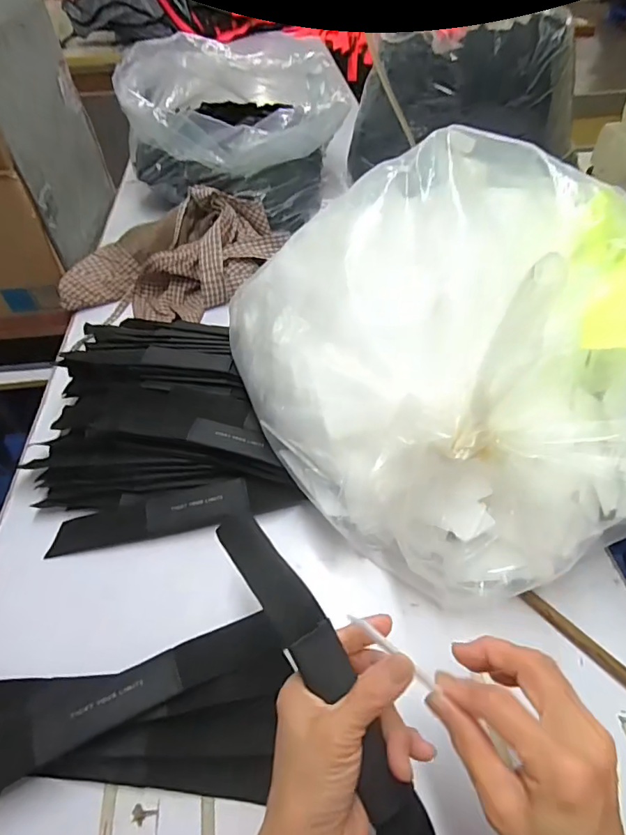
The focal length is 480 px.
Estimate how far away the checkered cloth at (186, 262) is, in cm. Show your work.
Edges: (69, 312), (247, 198)
True size ≈ 33.0 cm
Apparent size = √((247 − 69)² + (312 − 198)²) = 211 px
Depth = focal length × true size / apparent size = 480 × 33.0 / 211 = 75.1 cm
